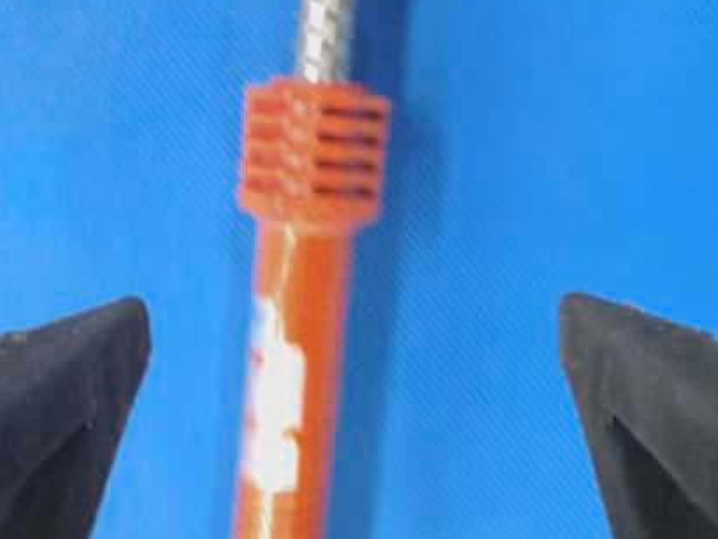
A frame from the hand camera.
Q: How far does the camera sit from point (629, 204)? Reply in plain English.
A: Around 20.8 cm.
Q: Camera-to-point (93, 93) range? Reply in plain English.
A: Roughly 20.3 cm.
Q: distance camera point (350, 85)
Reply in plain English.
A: Maybe 19.2 cm.
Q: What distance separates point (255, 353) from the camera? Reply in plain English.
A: Approximately 19.9 cm.
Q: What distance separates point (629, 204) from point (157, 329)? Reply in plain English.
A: Around 8.9 cm.
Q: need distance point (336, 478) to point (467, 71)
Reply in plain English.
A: It comes to 7.9 cm.
